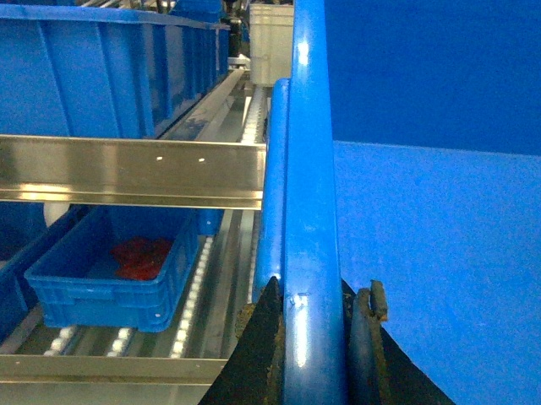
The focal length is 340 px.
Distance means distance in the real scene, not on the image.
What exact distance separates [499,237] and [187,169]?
0.366m

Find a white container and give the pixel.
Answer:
(269, 35)

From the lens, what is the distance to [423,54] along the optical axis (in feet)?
0.808

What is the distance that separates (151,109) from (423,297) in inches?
16.35

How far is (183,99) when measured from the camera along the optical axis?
67.0 centimetres

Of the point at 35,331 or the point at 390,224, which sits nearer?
the point at 390,224

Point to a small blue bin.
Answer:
[111,279]

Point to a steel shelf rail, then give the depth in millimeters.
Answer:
(128, 169), 447 millimeters

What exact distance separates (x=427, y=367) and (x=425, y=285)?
5.8 centimetres

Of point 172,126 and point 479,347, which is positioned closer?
point 479,347

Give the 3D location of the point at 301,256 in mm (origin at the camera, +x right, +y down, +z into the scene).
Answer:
(6, 12, 91)

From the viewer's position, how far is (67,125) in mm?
438

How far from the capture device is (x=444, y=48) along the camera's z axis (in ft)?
0.784

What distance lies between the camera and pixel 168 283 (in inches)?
34.65

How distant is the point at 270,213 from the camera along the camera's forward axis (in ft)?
0.343

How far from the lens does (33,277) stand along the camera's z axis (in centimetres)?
79.7

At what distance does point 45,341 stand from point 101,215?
0.362 metres

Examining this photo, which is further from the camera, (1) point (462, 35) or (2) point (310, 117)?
(1) point (462, 35)

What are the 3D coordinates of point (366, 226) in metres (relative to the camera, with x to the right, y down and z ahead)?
(0.070, 0.013, 0.275)

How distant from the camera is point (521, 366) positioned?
233 millimetres
